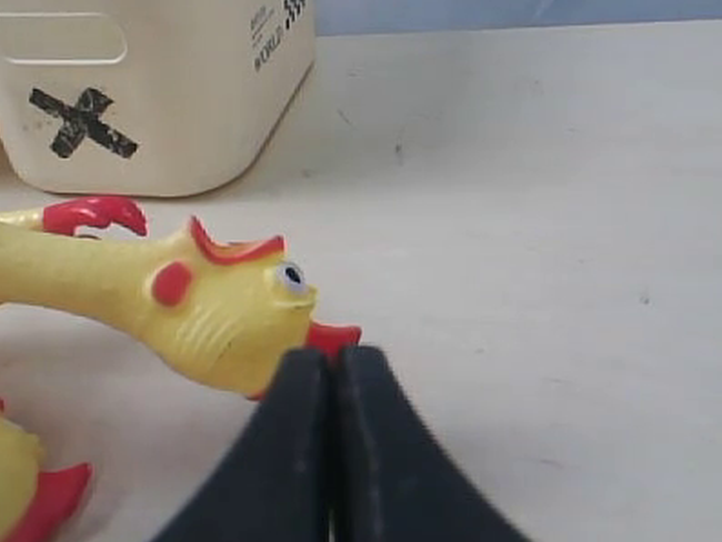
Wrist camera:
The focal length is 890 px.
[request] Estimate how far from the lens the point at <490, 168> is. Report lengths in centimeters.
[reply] 51.7 cm
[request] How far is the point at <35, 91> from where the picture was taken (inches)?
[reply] 19.1 in
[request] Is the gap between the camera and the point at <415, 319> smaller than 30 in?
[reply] yes
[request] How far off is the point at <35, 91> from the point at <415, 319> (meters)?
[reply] 0.247 m
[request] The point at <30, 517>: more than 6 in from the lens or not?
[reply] yes
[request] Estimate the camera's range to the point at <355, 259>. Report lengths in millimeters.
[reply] 461 mm
